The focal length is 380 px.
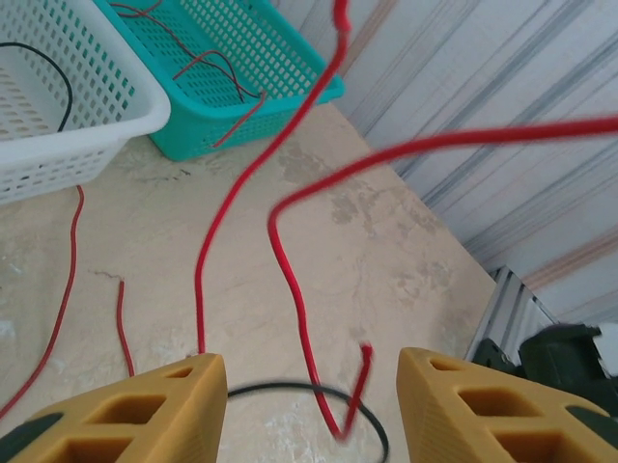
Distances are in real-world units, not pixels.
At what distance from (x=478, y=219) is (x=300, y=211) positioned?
37.7 cm

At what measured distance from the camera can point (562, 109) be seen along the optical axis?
550 mm

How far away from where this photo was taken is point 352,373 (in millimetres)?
374

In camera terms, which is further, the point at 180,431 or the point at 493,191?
the point at 493,191

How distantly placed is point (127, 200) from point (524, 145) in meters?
0.578

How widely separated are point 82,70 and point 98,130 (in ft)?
0.412

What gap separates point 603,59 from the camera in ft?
1.661

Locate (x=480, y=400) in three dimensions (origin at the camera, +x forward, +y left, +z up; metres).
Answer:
(0.072, -0.034, -0.033)

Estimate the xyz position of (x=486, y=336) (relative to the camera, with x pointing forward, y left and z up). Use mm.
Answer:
(523, -254, -150)

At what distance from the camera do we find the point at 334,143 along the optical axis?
1.992ft

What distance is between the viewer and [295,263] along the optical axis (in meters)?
0.417

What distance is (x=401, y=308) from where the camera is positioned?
466mm

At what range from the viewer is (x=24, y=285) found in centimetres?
26.8

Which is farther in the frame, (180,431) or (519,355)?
(519,355)

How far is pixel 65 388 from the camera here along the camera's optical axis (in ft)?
0.812

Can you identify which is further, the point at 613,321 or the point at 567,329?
the point at 613,321

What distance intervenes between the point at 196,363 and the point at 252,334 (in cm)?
26.7

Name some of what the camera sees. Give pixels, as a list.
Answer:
- black cable [290,386]
